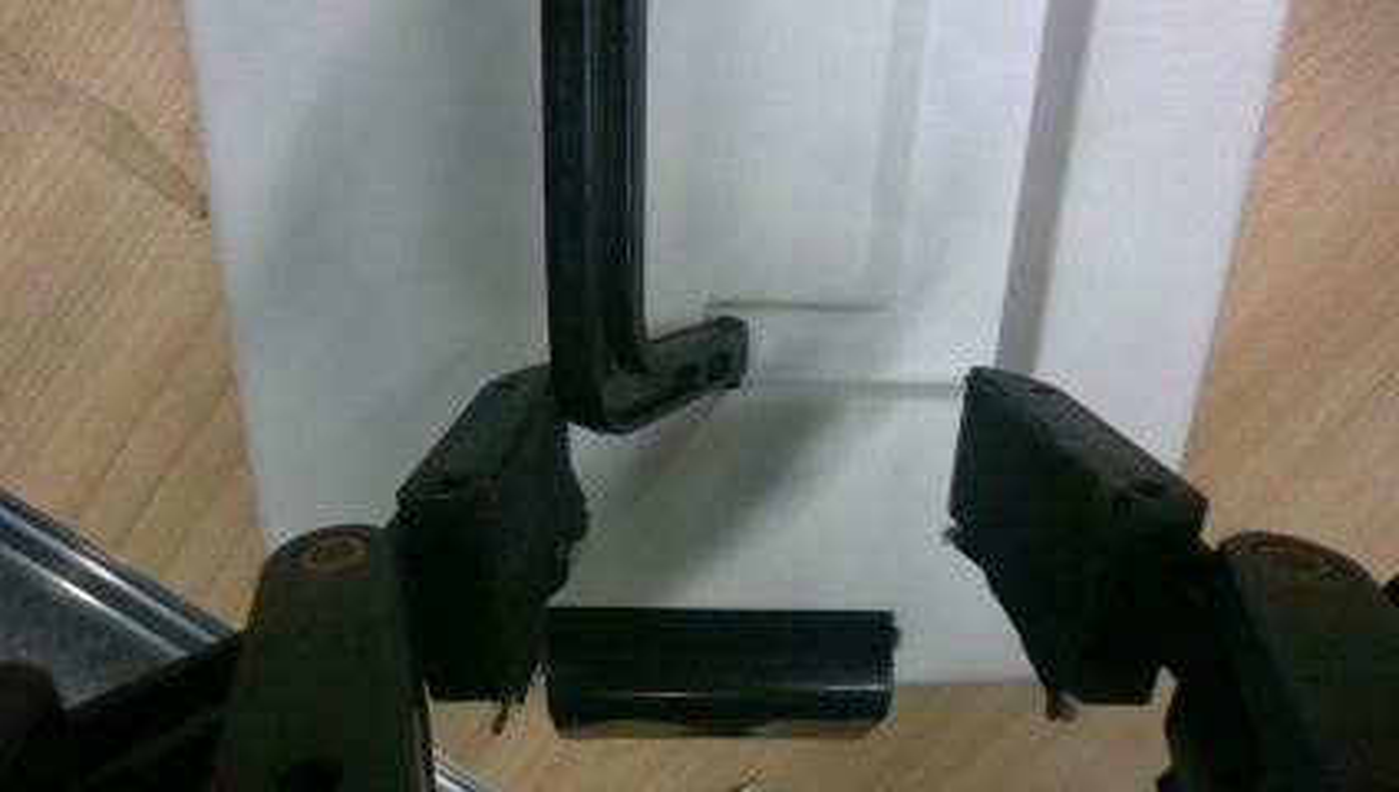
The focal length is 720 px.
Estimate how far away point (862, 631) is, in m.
0.14
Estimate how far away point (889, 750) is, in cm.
18.0
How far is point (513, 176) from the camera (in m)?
0.12
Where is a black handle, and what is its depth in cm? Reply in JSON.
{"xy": [602, 216], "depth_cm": 7.4}
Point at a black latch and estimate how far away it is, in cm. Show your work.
Location: (717, 671)
Edges: (549, 673), (892, 673)
Size in the image = 892 - 549 = 343 px
True size: about 6.7 cm
Depth = focal length * true size / size in the image = 720 * 6.7 / 343 = 14.1 cm
